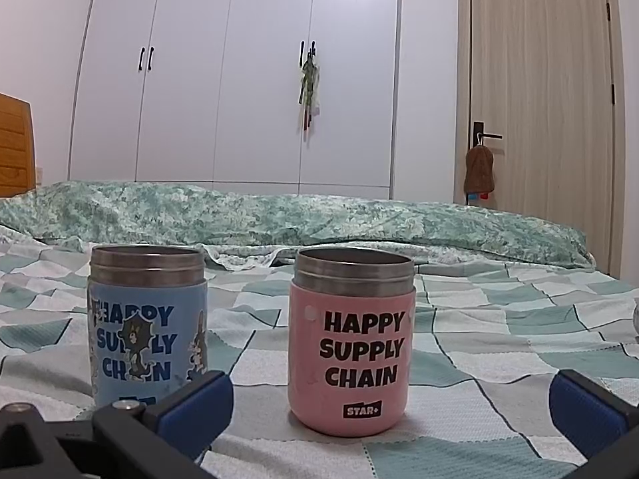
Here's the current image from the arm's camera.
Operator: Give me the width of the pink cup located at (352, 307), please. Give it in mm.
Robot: approx. 74mm
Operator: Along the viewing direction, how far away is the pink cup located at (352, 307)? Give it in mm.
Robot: approx. 278mm
